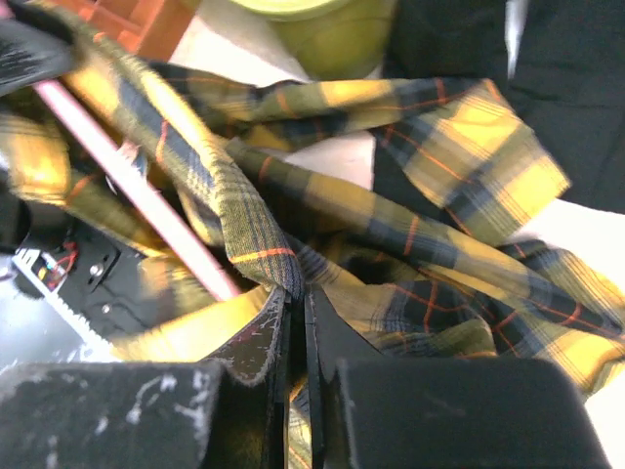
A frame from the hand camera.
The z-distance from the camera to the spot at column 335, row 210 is 0.33 meters.
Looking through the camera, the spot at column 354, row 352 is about 0.08 meters away.
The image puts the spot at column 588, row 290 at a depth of 0.31 meters.
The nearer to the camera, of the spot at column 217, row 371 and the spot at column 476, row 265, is the spot at column 217, row 371.
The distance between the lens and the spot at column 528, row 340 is 0.34 meters.
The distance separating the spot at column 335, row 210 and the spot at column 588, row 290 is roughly 0.22 meters.
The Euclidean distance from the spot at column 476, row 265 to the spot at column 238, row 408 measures 0.31 meters.
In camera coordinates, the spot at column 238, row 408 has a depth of 0.04 meters.
